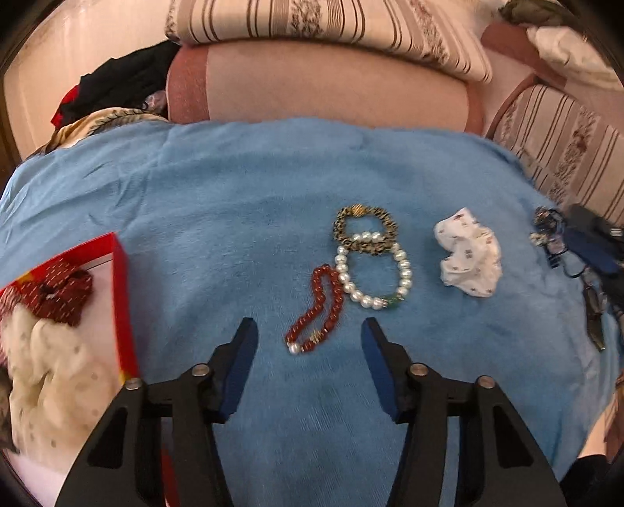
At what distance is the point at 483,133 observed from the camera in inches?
19.85

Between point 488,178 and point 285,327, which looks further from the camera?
point 488,178

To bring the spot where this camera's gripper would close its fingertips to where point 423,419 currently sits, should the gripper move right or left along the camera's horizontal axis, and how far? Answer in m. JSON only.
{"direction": "right", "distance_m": 0.033}

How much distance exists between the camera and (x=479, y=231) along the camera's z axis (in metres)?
0.200

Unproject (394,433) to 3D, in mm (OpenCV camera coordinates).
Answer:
(54, 112, 120)

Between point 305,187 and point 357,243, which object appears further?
point 305,187

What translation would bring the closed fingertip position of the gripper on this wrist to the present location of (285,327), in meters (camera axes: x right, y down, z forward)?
(-0.017, 0.011, 0.031)

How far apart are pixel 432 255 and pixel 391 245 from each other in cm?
5.5

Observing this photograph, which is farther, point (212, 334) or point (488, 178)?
point (488, 178)

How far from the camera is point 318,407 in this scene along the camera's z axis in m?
0.130

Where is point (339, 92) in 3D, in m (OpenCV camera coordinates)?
(0.059, -0.341, 0.394)

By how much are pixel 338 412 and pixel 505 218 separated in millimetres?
367

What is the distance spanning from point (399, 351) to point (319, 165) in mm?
249

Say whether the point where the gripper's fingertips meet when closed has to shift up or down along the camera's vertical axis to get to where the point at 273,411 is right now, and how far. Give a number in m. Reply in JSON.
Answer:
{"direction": "down", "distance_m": 0.057}

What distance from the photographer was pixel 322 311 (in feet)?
0.568

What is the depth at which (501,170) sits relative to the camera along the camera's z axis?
39.6 centimetres

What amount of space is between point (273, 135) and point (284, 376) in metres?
0.339

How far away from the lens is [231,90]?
0.356 m

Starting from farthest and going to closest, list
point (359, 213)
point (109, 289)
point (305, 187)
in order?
point (305, 187) → point (359, 213) → point (109, 289)

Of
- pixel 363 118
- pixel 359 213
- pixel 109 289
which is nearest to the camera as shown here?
pixel 109 289

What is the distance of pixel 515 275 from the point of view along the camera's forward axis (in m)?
0.214

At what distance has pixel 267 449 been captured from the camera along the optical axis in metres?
0.108

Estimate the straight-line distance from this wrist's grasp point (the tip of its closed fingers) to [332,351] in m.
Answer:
0.039

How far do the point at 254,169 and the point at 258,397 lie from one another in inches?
9.17

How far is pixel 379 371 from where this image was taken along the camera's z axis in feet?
0.281

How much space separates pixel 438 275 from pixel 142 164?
1.294ft

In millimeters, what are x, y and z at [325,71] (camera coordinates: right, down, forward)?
(30, -374, 362)
